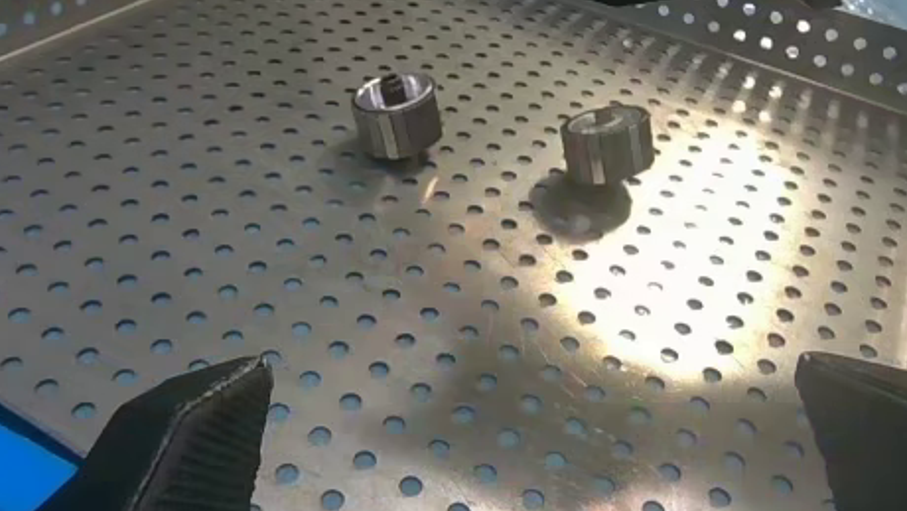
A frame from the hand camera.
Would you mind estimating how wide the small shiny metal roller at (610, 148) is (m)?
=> 0.036
